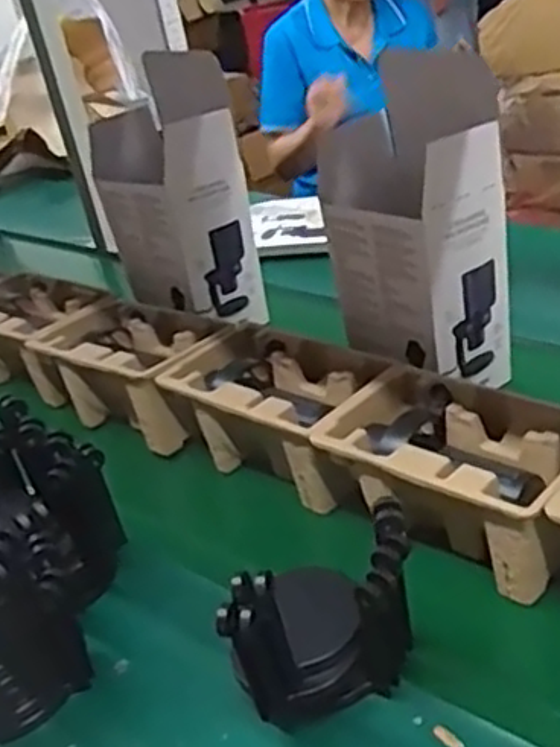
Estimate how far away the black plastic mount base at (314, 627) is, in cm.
63.8
